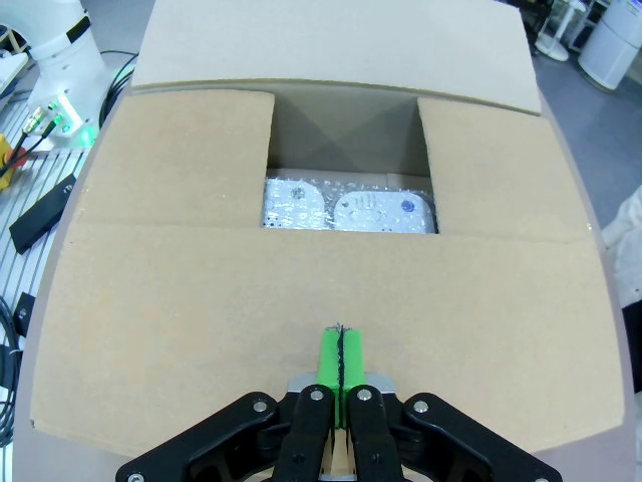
**Question:** Does the gap between the lens and pixel (x=54, y=320) exceed 10 centimetres? Write 1 for yes and 0 for no.
**Answer:** 1

**Question:** How far does pixel (x=521, y=306) lie from the point of view of this shot? Don't use digits.
**Answer:** seventeen centimetres

**Question:** Guess how far pixel (x=108, y=366) is from the lens. Don't use digits.
**Answer:** fifteen centimetres

**Question:** Depth check: which is nearer the camera, pixel (x=309, y=428) or pixel (x=578, y=289)?
**Answer:** pixel (x=309, y=428)

**Question:** Estimate the camera's range to pixel (x=144, y=155). Don't use digits.
**Answer:** twenty-one centimetres

